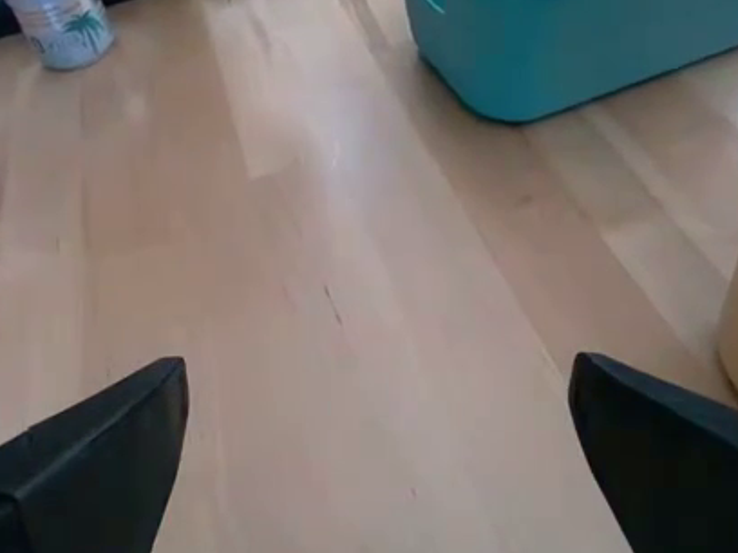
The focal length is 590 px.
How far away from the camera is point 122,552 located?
3.02 inches

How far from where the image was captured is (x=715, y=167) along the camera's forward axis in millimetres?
284

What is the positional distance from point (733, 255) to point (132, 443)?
25.5cm

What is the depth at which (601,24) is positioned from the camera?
27.0cm

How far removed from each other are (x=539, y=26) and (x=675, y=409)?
221 mm

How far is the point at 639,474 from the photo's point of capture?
0.090 m

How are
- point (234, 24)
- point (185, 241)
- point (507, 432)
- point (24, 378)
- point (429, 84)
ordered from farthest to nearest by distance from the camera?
point (234, 24)
point (429, 84)
point (185, 241)
point (24, 378)
point (507, 432)

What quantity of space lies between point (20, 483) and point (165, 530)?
165mm

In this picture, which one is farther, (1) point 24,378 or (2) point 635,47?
(2) point 635,47

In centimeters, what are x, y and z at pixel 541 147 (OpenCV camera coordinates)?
(8.7, -6.5, 30.5)

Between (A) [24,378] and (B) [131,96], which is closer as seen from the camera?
(A) [24,378]

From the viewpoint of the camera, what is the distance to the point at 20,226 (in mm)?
311

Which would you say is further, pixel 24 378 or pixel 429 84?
pixel 429 84

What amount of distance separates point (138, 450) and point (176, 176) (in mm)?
265

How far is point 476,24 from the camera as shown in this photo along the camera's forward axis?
272 millimetres

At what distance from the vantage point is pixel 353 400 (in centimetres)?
22.9

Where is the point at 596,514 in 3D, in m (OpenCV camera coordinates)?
(0.075, 0.079, 0.196)

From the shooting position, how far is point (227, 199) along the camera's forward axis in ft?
1.002

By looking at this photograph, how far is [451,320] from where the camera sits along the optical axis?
0.809ft

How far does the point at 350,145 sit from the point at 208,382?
152 mm

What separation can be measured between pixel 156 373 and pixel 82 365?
18.3cm

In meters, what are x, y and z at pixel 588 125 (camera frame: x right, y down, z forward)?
(0.112, -0.077, 0.310)

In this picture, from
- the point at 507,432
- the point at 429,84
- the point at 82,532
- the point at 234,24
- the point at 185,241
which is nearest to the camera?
the point at 82,532
